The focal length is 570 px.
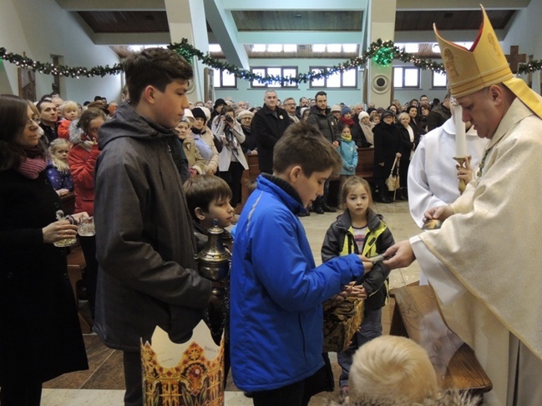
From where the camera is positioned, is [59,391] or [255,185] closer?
[255,185]

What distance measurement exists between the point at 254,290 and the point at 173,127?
63cm

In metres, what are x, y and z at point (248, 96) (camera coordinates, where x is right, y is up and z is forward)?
(-0.90, 4.28, 22.85)

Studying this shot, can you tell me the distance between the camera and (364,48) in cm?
1538

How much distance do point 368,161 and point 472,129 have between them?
6605 millimetres

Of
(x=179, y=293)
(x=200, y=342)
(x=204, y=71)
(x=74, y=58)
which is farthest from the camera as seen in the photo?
(x=74, y=58)

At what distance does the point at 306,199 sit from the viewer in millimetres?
2022

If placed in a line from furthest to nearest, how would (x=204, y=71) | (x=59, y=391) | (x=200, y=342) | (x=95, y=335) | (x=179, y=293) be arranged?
(x=204, y=71) > (x=95, y=335) > (x=59, y=391) > (x=179, y=293) > (x=200, y=342)

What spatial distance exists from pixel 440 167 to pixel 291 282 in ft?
6.58

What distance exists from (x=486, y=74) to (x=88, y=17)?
697 inches

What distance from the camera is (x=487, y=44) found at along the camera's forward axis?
88.7 inches

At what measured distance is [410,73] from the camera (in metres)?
23.1

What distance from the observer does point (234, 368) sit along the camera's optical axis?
1.96 meters

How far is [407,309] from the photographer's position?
8.55 ft

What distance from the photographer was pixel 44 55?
1502 cm

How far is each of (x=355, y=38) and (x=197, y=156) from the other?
15060 millimetres

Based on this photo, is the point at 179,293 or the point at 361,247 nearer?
the point at 179,293

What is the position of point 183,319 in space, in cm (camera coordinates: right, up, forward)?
(-30, -40, 193)

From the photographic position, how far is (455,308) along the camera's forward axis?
2.13 m

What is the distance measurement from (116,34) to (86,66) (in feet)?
5.10

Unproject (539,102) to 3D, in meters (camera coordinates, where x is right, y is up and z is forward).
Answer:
(1.02, 0.38, 2.19)

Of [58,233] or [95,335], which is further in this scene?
[95,335]

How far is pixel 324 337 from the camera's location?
2178 millimetres
